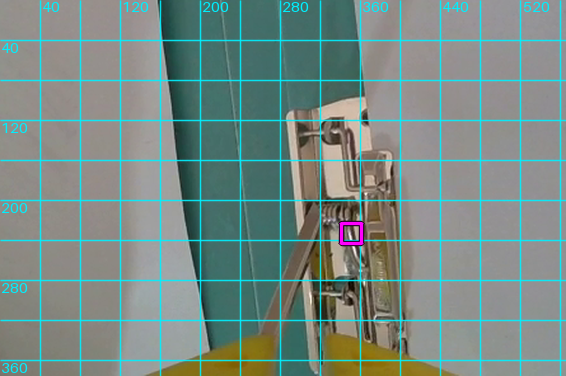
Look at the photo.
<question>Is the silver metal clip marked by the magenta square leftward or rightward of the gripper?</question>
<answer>right</answer>
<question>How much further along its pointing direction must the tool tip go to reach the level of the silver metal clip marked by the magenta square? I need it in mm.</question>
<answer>59</answer>
